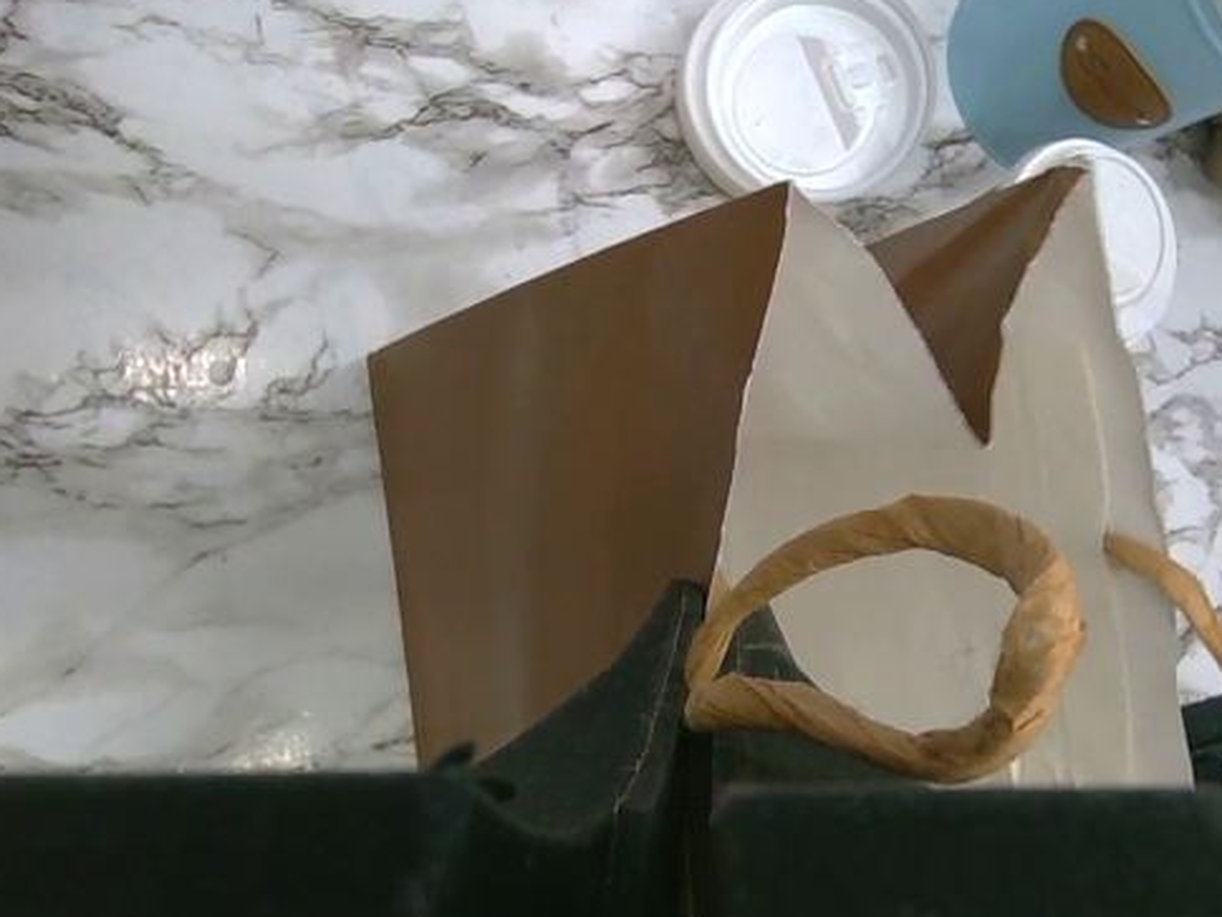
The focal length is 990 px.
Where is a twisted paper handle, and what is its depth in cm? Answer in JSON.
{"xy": [1041, 640], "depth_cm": 7.5}
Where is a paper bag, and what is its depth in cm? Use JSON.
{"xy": [738, 380], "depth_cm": 15.2}
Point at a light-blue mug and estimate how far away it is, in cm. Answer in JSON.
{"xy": [1119, 34], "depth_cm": 39.4}
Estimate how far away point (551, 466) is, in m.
0.211
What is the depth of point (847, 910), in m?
0.031
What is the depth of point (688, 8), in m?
0.422
